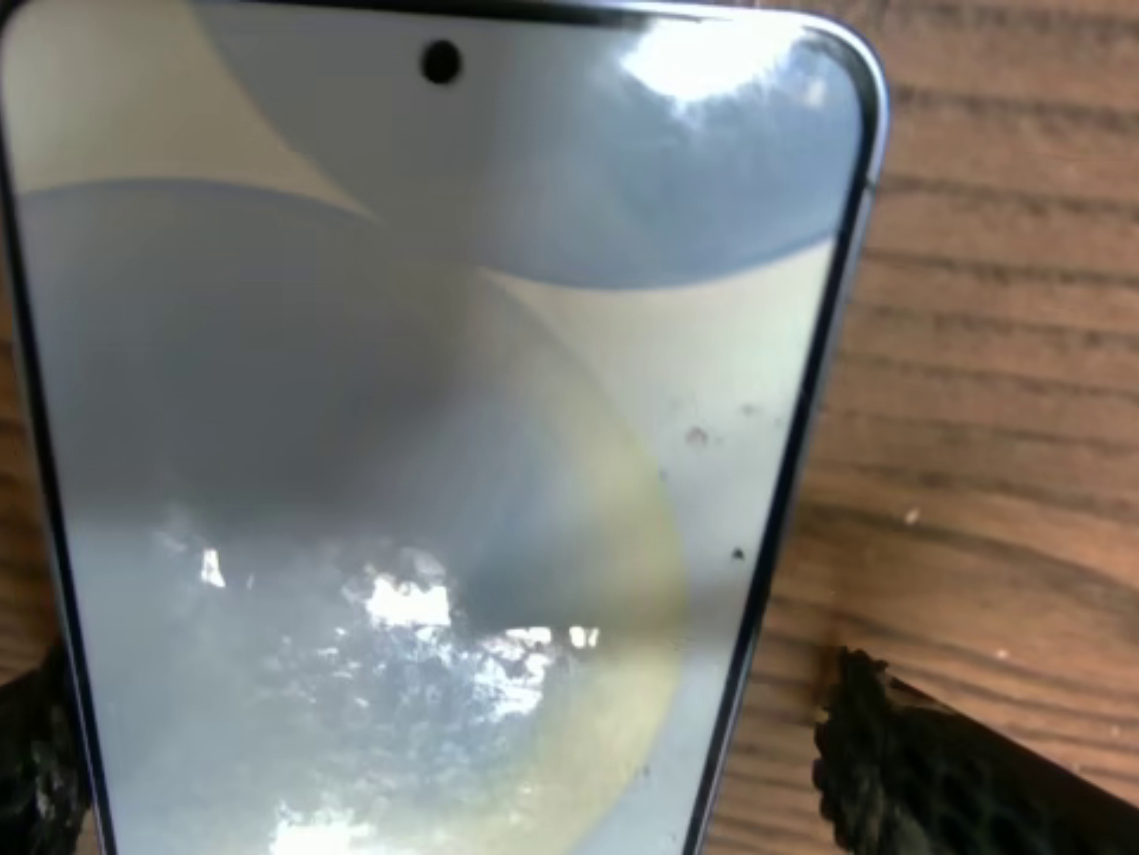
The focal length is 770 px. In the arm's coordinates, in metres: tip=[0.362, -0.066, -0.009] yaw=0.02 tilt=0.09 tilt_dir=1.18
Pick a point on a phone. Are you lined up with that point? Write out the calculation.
Phone: pixel (433, 238)
Spot straight below the gripper: (461, 701)
Gap right in the picture ≈ -0.003 m
Gap up in the picture ≈ 0.057 m
Picture right, in the arm's axes = (cos(yaw), sin(yaw)) = (cos(0.02), sin(0.02)) = (1.000, 0.020)
Picture up, in the arm's axes = (-sin(yaw), cos(yaw)) = (-0.020, 1.000)
Move = gap right · picture right + gap up · picture up = -0.003 · (1.000, 0.020) + 0.057 · (-0.020, 1.000) = (-0.004, 0.057) m
New position = tip + move = (0.362, -0.066) + (-0.004, 0.057) = (0.358, -0.009) m
Length of the move = √((-0.004)² + 0.057²) = 0.057 m
Lined up (within 0.02 m)? 0.057 ≥ 0.02, so no
